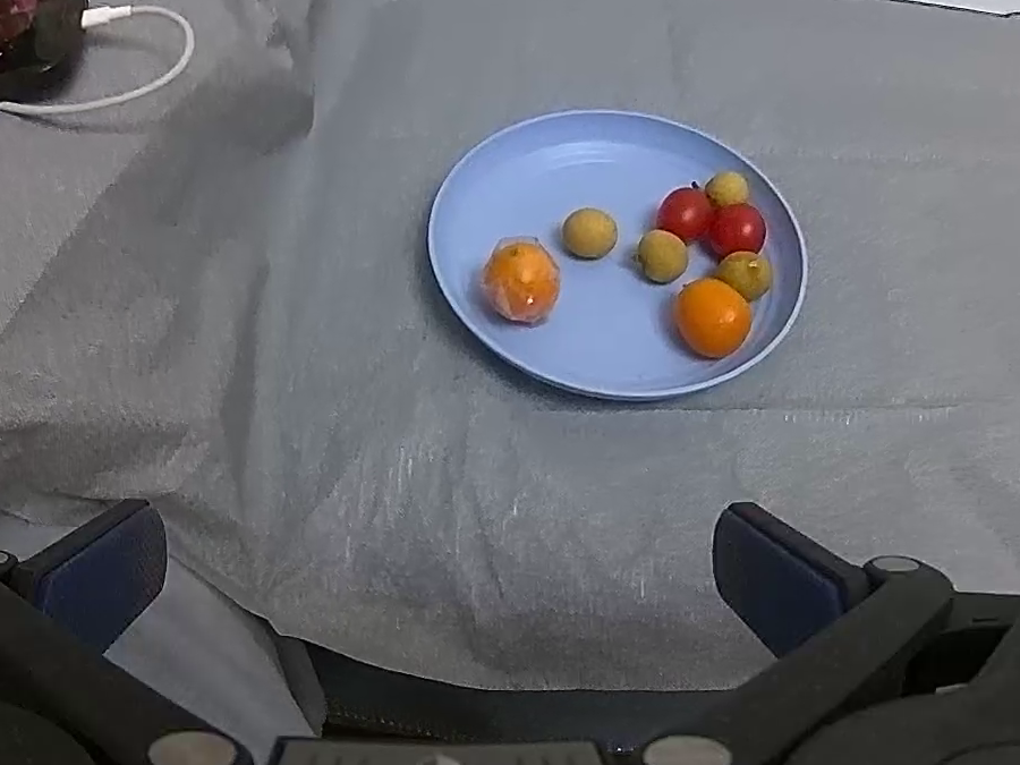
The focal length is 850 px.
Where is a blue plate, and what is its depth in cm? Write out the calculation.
Location: (469, 218)
Edges: (427, 256), (807, 256)
Size in the image = 807 - 427 = 380 px
True size: about 19.5 cm
Distance from the camera = focal length * true size / size in the image = 850 * 19.5 / 380 = 43.6 cm
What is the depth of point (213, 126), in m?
0.384
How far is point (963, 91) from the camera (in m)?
0.514
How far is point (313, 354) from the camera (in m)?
0.413
